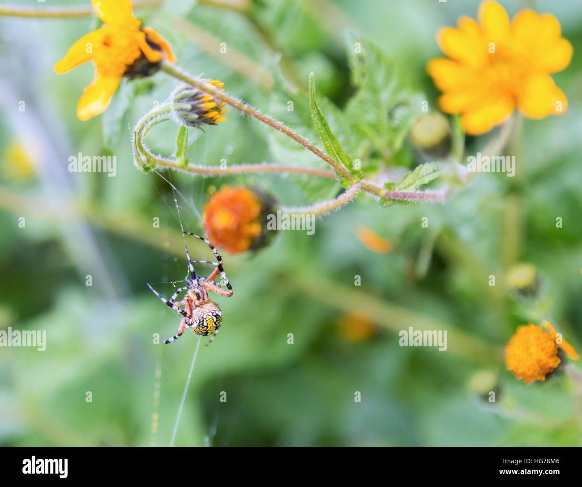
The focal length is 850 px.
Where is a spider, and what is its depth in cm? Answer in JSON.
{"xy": [199, 298], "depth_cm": 21.8}
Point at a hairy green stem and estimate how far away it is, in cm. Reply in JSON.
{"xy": [327, 204], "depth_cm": 16.9}
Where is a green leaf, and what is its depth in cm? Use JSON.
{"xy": [378, 97], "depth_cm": 20.1}
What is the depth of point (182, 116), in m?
0.17
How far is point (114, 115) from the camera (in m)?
0.19
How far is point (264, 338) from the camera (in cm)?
28.9
